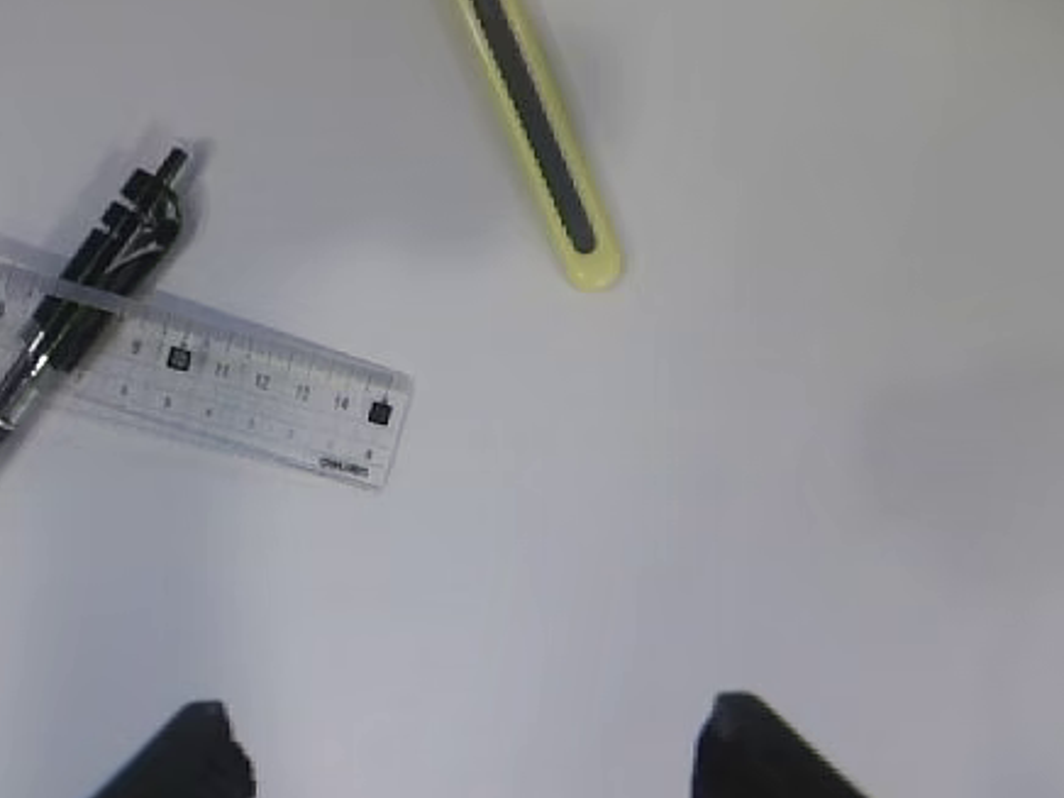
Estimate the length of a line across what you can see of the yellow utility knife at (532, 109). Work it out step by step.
Physical size ≈ 1.5 cm
Opposite edges: (504, 121), (559, 99)
Apparent size = sqrt((559 - 504)^2 + (121 - 99)^2) = 59 px
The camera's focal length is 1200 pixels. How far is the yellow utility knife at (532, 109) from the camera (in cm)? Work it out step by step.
Distance from the camera = focal length * physical size / apparent size = 1200 * 1.5 / 59 = 30.5 cm
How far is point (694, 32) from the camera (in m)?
0.299
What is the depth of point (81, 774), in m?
0.295
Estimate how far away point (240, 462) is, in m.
0.294
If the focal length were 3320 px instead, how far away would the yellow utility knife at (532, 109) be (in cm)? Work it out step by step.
Distance from the camera = focal length * physical size / apparent size = 3320 * 1.5 / 59 = 84.4 cm
